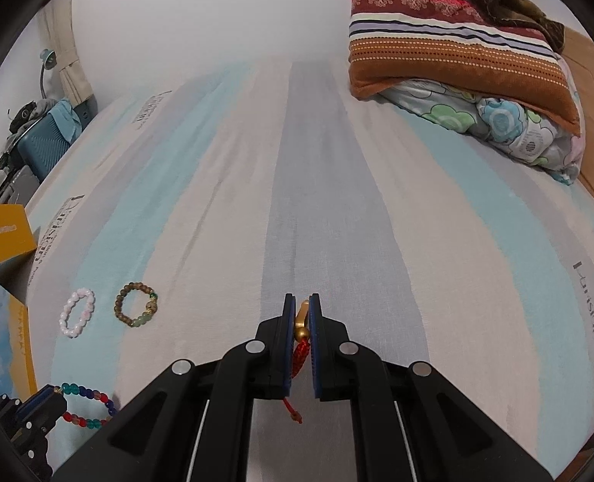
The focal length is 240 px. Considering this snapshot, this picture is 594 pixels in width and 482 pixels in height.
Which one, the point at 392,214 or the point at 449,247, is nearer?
the point at 449,247

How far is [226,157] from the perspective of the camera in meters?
0.39

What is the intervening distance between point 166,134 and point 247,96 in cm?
25.0

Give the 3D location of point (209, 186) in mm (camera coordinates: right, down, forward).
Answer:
(-132, -82, 334)

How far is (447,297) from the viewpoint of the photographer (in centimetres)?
19.9

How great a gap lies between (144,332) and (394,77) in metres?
0.71

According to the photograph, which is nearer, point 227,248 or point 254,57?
point 227,248

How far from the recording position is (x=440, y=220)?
0.872 ft

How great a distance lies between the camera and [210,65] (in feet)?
2.46

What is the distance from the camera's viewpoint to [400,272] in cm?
22.2

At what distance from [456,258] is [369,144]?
0.27 metres

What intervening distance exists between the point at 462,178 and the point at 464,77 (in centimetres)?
28.7

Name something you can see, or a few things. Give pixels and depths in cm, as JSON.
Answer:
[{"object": "gold charm", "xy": [301, 328], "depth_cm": 10.5}]

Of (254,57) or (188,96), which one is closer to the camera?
(188,96)

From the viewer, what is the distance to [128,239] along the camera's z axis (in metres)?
0.28

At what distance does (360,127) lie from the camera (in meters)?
0.44

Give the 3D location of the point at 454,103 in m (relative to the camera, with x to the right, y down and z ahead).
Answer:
(0.396, -0.353, 0.423)

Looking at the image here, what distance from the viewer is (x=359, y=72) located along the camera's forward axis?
1.614 feet
